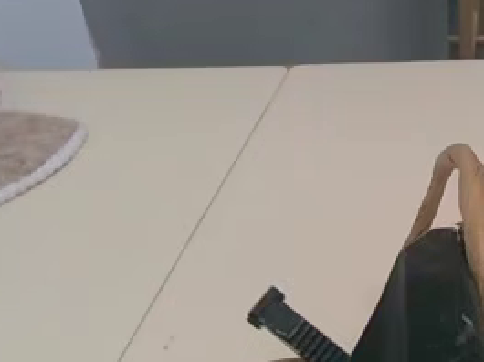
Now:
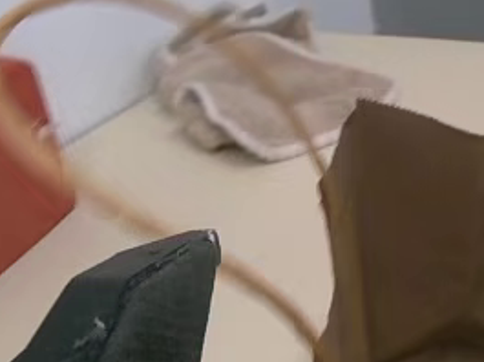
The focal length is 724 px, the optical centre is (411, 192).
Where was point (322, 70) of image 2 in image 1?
out of view
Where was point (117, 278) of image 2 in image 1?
on the gripper
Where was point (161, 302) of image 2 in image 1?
on the gripper
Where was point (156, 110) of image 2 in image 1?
out of view
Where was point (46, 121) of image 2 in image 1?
out of view
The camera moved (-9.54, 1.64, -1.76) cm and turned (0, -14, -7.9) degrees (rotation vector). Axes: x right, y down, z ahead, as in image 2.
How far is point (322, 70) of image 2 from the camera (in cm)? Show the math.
Match in image 1: out of view, so can't triangulate
Depth by eye ~ 65.7 cm
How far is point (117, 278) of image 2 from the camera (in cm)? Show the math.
Match in image 1: it moves with the camera, so can't triangulate
Depth by eye ~ 7.7 cm
